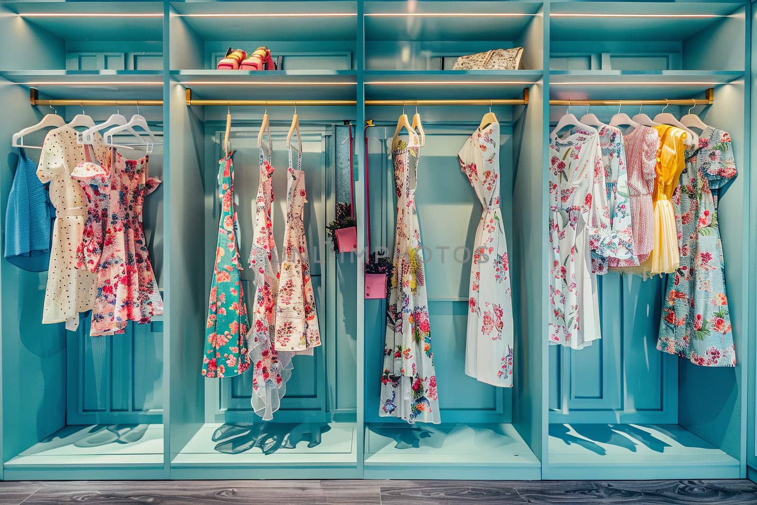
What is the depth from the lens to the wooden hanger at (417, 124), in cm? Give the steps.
Edges: (415, 108), (425, 145)
True span across the line of sight ≈ 18.8 cm
Apparent span = √((425 − 415)² + (145 − 108)²) = 38 px
Focal length ≈ 400 px
Depth = focal length × true span ÷ apparent span = 400 × 18.8 ÷ 38 = 197.9 cm
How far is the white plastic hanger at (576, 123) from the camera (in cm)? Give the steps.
Edges: (551, 132), (597, 131)
True span across the line of sight ≈ 24.1 cm
Apparent span = √((597 − 551)² + (132 − 131)²) = 46 px
Depth = focal length × true span ÷ apparent span = 400 × 24.1 ÷ 46 = 209.6 cm
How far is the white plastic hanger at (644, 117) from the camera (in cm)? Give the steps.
Edges: (643, 99), (643, 125)
True span across the line of sight ≈ 13.6 cm
Apparent span = 125 − 99 = 26 px
Depth = focal length × true span ÷ apparent span = 400 × 13.6 ÷ 26 = 209.2 cm
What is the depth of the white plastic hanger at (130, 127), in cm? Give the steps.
Edges: (107, 145), (145, 118)
True span across the line of sight ≈ 24.2 cm
Apparent span = √((145 − 107)² + (145 − 118)²) = 47 px
Depth = focal length × true span ÷ apparent span = 400 × 24.2 ÷ 47 = 206.0 cm
